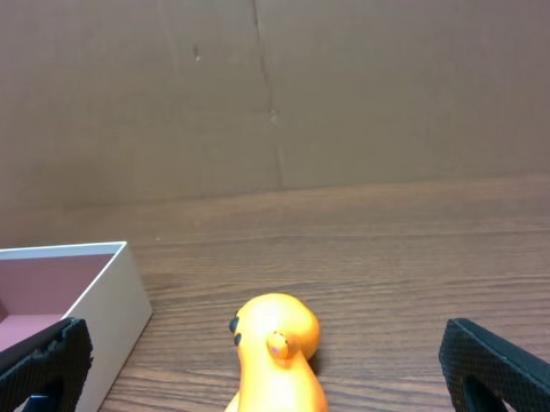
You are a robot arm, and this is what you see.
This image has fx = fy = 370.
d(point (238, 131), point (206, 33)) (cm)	15.2
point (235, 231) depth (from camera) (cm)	53.7
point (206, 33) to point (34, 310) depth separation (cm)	13.5
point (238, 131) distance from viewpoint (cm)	60.3
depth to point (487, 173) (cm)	58.2
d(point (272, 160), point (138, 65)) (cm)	26.0
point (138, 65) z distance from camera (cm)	57.4
